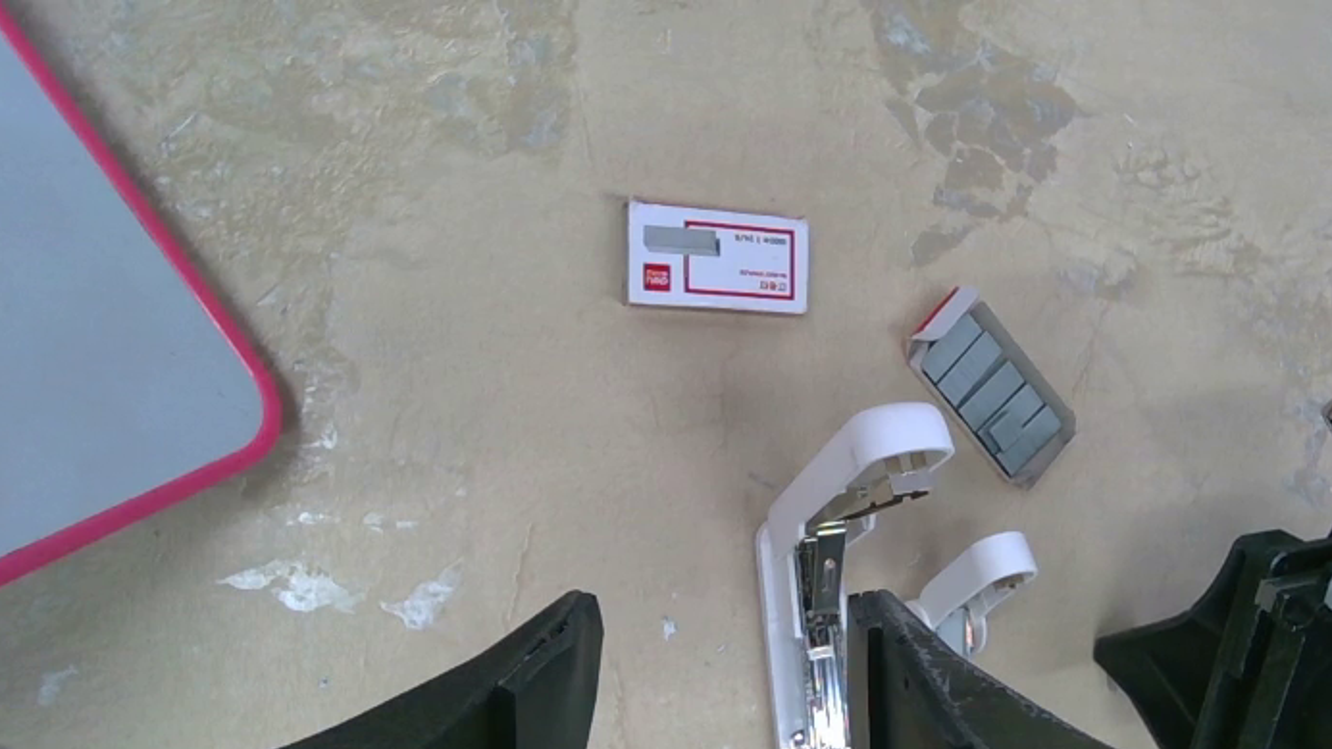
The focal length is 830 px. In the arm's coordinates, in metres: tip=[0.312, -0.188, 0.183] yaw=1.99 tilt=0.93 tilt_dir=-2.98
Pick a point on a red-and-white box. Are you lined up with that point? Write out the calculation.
Red-and-white box: at (715, 258)
Spot straight below the gripper: (604, 559)
Error right in the image ≈ 0.035 m
Error up in the image ≈ 0.110 m
Image right, in the arm's axes = (cos(yaw), sin(yaw)) = (cos(1.99), sin(1.99)) = (-0.407, 0.913)
Image up, in the arm's axes = (-sin(yaw), cos(yaw)) = (-0.913, -0.407)
Move = error right × image right + error up × image up = 0.035 × (-0.407, 0.913) + 0.110 × (-0.913, -0.407) = (-0.115, -0.013) m
New position = tip + move = (0.312, -0.188) + (-0.115, -0.013) = (0.197, -0.201) m
Distance to move = √((-0.115)² + (-0.013)²) = 0.116 m
Lined up (within 0.02 m)? 0.116 ≥ 0.02, so no
